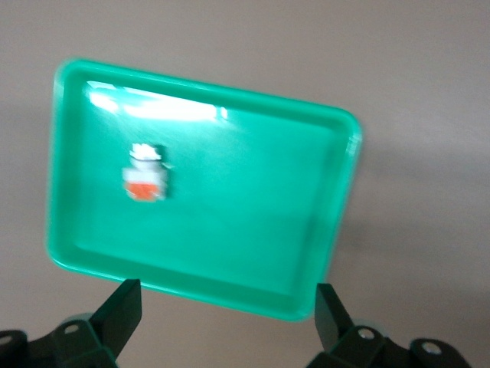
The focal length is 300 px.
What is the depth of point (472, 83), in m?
0.311
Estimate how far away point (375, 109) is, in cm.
32.3
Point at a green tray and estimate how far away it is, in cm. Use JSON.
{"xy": [218, 211], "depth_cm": 36.0}
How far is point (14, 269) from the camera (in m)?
0.398
